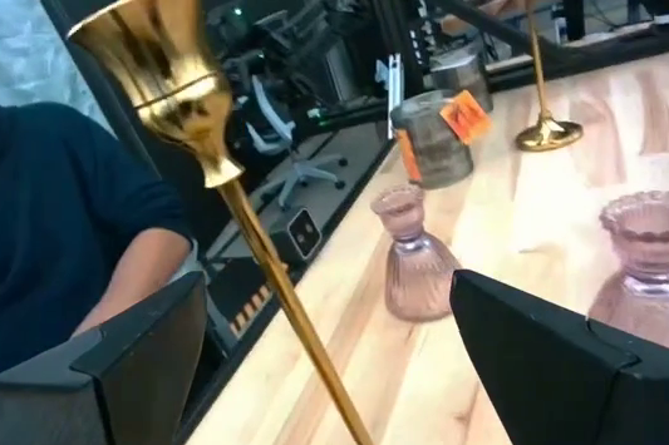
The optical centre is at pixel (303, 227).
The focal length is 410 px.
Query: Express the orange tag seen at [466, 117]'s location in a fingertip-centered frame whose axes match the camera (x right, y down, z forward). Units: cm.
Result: (16.6, -13.1, 32.2)
